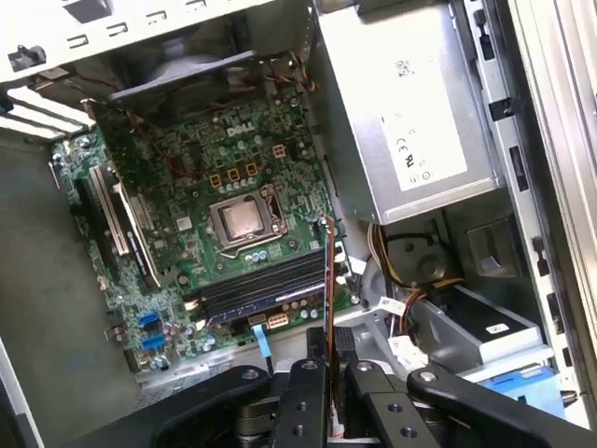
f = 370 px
Prompt: To slip past the motherboard near column 200, row 214 without contact, should the gripper travel along the left or right part of the frame?
Response: Right.

Prompt: Does the board near column 166, row 168 come before or after the image centre in a left-to-right scan?
Response: Before.

